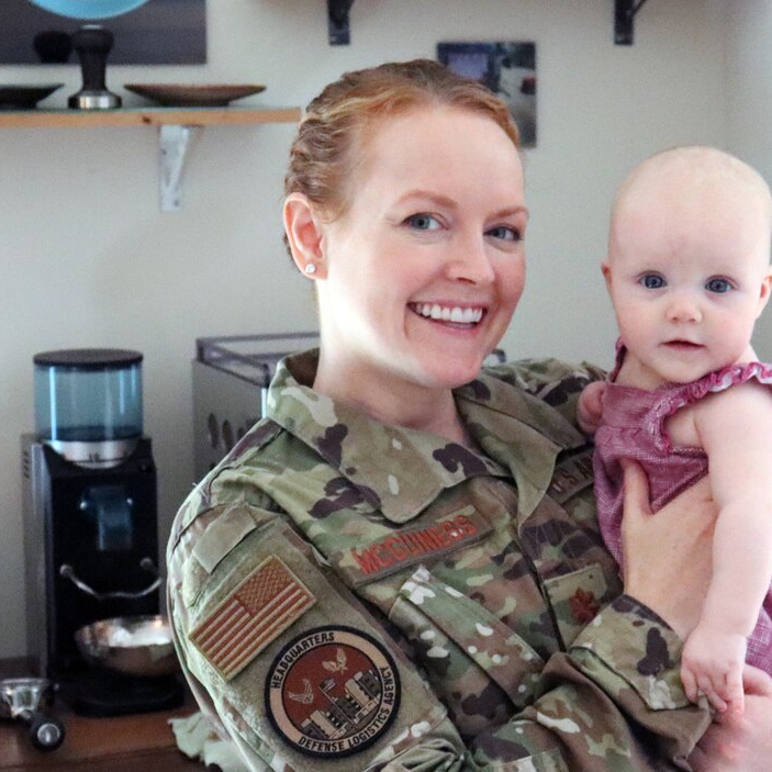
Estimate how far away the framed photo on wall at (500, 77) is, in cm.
310.5
